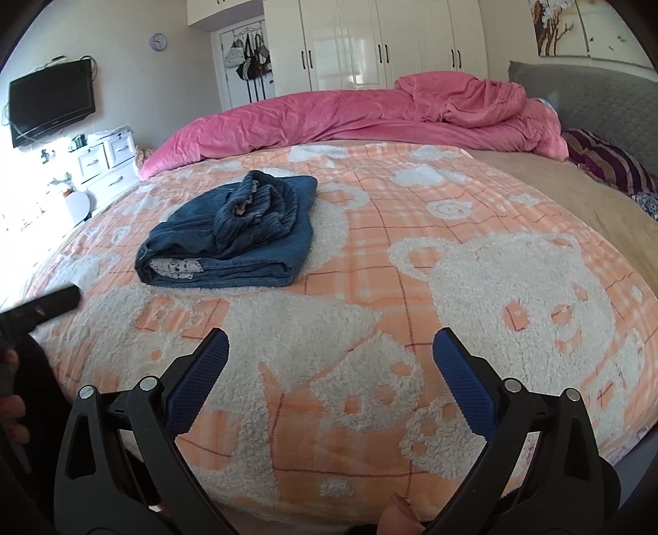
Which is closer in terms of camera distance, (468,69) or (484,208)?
(484,208)

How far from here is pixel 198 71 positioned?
216.3cm

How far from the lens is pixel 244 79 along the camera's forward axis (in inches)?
102.38

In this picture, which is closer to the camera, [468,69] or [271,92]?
[468,69]

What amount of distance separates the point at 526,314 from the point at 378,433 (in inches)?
5.23

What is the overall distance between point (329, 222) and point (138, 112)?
2458 mm

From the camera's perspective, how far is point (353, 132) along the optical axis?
0.768 metres

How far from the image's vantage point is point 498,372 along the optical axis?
0.116 metres

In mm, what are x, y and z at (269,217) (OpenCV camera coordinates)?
(-60, -46, 247)

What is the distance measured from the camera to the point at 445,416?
0.109 metres

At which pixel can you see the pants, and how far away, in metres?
(234,238), 0.232 metres

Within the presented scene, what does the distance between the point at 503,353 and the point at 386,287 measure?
0.102m

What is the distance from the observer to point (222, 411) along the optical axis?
127 mm

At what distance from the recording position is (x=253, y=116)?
2.620ft

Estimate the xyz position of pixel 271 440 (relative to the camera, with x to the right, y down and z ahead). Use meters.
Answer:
(-0.032, 0.098, 0.113)

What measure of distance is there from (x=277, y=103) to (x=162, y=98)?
2.058 m

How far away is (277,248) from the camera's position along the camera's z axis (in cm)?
22.4

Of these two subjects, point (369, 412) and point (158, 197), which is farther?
point (158, 197)
